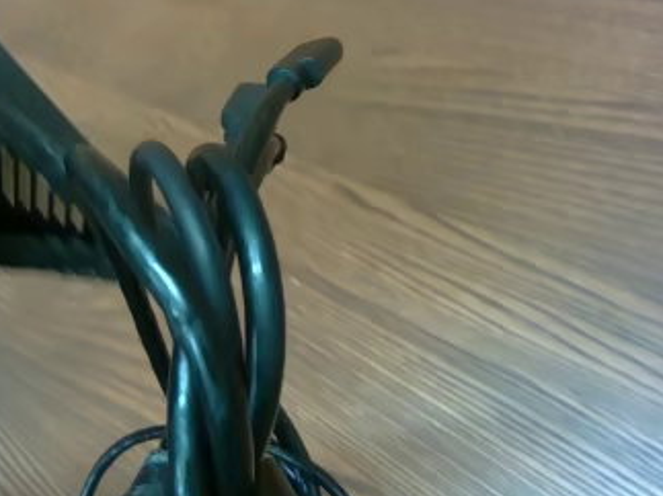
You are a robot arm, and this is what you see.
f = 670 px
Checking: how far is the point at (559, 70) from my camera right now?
47 centimetres
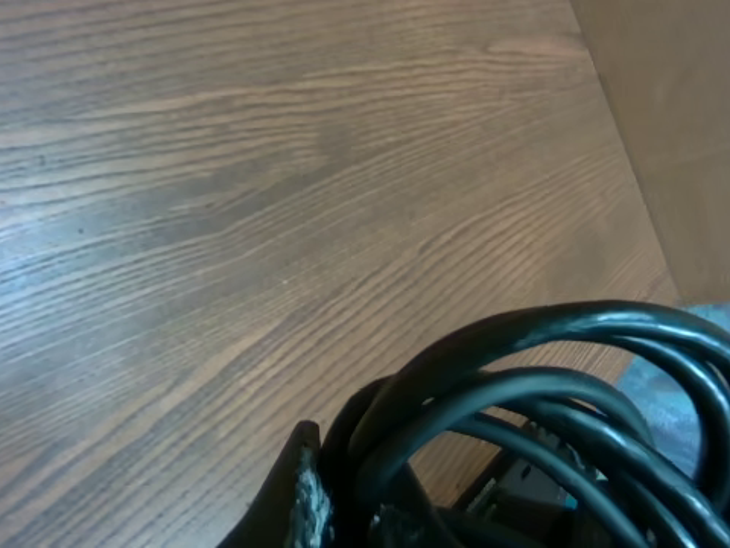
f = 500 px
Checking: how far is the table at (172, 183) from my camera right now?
31 centimetres
